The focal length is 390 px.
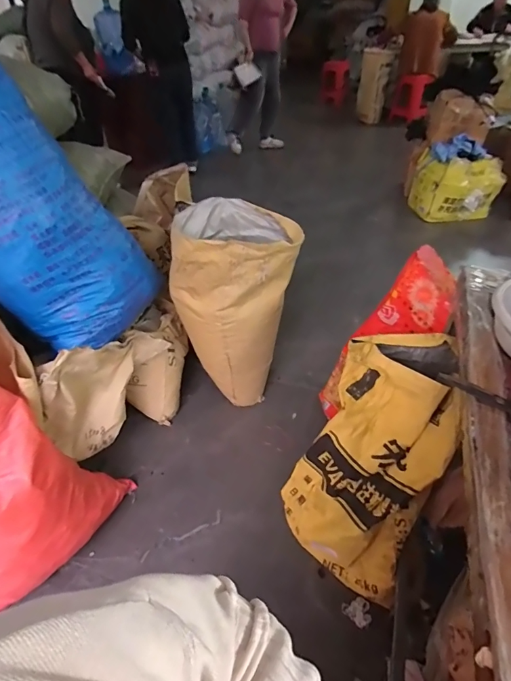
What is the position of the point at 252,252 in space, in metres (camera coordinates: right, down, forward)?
(-0.008, -0.244, 1.071)

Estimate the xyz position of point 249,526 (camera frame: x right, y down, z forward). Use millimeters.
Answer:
(-17, 504, 1049)

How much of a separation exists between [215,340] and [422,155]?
209.0 centimetres

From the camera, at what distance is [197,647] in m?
0.22

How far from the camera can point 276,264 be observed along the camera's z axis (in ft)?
3.75

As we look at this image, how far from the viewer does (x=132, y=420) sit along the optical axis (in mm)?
1396

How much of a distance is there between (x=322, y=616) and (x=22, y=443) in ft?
2.71

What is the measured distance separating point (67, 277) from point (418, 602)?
1.20 m

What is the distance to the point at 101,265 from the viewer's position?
1077mm

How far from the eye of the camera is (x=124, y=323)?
3.821 feet

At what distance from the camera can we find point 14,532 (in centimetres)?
88.9

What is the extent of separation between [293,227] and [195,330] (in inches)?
18.19

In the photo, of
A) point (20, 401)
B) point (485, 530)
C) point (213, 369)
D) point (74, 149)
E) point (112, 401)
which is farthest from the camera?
point (74, 149)

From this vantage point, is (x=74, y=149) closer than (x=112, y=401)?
No

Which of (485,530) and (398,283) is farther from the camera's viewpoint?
(398,283)

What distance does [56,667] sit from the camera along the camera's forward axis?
0.513 ft

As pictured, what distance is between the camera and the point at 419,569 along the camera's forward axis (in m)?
0.96

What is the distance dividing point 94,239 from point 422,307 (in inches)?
34.73

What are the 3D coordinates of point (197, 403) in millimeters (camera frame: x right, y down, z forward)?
(-213, 231, 1430)

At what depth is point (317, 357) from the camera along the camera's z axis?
151.6 cm

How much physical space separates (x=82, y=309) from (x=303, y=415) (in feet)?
2.67

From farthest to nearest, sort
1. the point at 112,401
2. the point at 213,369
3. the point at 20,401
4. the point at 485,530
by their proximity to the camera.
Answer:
1. the point at 213,369
2. the point at 112,401
3. the point at 20,401
4. the point at 485,530

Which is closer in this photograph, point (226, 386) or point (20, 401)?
point (20, 401)
